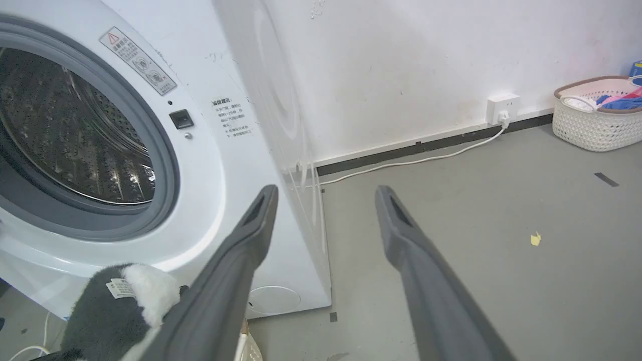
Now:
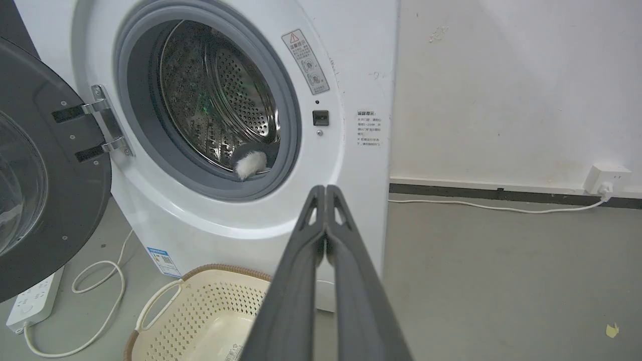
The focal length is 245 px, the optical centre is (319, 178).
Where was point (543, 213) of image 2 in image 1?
[459, 153]
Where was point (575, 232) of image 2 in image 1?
[488, 162]
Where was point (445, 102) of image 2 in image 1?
[344, 74]
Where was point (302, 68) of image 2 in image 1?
[137, 70]
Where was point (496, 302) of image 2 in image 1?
[435, 246]
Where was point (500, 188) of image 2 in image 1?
[418, 142]
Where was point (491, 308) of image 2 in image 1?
hidden
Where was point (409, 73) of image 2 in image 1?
[302, 54]
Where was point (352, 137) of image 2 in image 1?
[219, 131]
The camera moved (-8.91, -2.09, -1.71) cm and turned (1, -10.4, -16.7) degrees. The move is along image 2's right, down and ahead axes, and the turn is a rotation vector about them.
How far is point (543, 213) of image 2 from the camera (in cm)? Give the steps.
Match in image 1: (459, 153)
Lens distortion: too large to triangulate
Depth: about 78.3 cm
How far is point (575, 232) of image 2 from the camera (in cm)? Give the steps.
Match in image 1: (488, 162)
Lens distortion: too large to triangulate
Depth: about 70.4 cm
